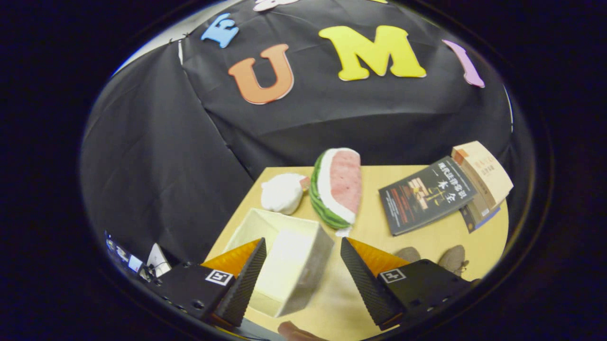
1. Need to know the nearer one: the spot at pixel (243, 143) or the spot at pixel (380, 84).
The spot at pixel (380, 84).
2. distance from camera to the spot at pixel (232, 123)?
73.4 centimeters.
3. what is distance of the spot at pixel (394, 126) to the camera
50.4 centimeters.
